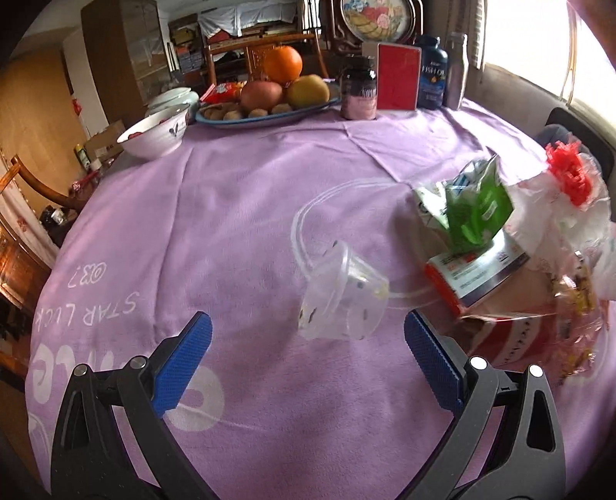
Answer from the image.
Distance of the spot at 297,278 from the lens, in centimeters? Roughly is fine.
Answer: Approximately 16 cm.
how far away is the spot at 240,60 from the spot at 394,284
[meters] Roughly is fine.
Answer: Close to 3.62 m.
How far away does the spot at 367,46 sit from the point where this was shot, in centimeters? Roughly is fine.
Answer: That's 32 cm.
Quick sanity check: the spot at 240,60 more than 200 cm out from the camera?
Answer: Yes.
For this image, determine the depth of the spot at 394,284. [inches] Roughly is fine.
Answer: The spot at 394,284 sits about 6 in away.
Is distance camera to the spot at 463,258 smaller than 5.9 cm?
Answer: No.
